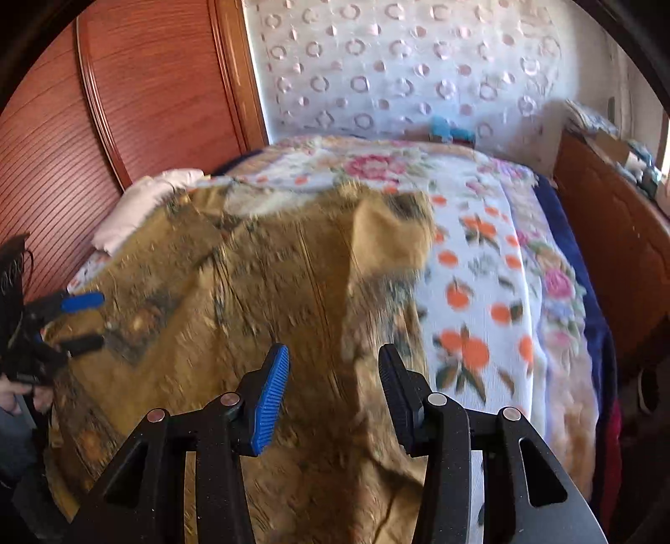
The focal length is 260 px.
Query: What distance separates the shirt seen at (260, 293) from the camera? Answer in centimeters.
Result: 22.1
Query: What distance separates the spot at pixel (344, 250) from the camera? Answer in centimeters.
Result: 22.8
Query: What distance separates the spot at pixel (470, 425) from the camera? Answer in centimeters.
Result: 6.7
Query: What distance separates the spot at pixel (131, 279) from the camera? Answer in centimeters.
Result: 26.5
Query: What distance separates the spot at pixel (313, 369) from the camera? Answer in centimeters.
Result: 17.0
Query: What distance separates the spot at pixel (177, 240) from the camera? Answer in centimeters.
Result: 30.2
